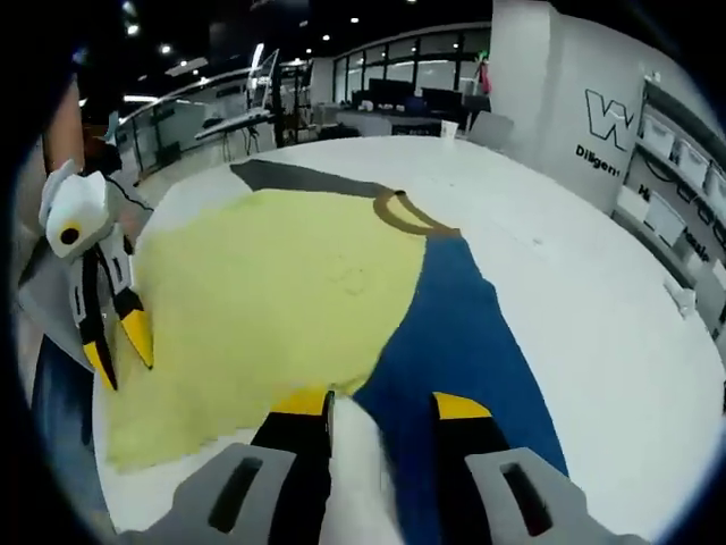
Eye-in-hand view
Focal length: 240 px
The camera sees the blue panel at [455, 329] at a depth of 180 millimeters.
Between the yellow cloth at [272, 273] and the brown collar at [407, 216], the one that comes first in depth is the yellow cloth.
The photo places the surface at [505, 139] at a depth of 1645 millimeters.
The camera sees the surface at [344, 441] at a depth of 120 millimeters.
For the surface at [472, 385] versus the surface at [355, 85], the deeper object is the surface at [355, 85].
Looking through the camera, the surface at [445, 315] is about 189 millimeters away.
